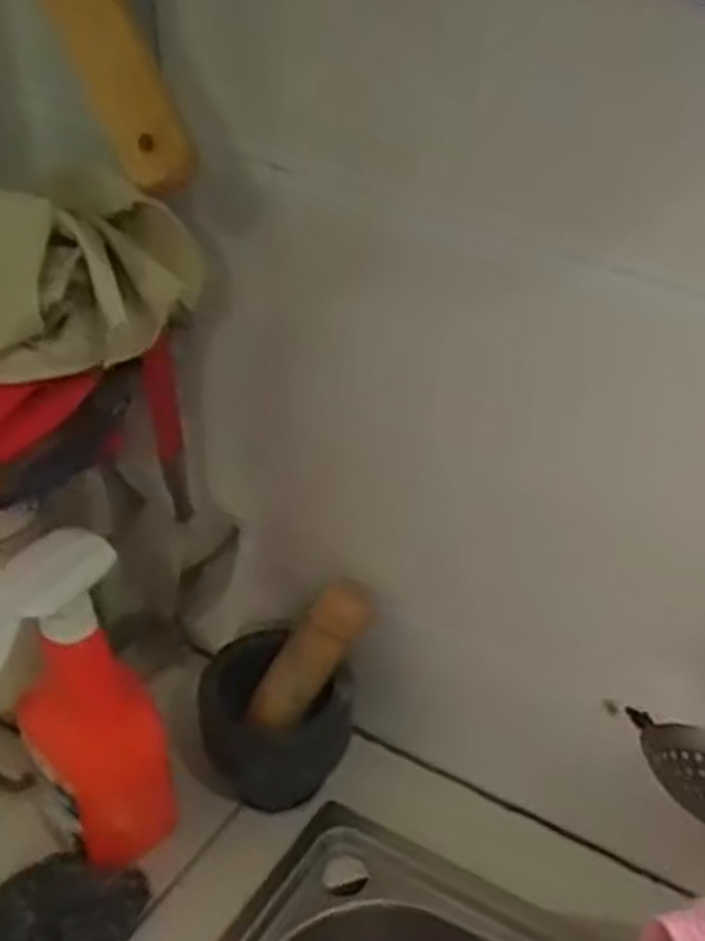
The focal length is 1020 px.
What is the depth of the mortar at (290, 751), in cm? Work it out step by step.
Edges: (274, 627), (274, 813)
True size ≈ 13.8 cm
Apparent size = 813 − 627 = 186 px
Distance from the camera = focal length × true size / apparent size = 1020 × 13.8 / 186 = 75.7 cm
